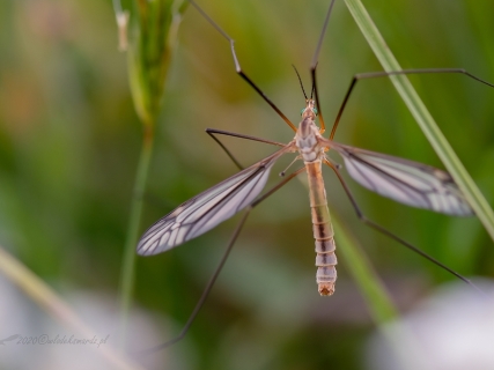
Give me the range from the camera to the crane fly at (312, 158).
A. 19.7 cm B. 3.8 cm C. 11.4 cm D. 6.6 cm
C.

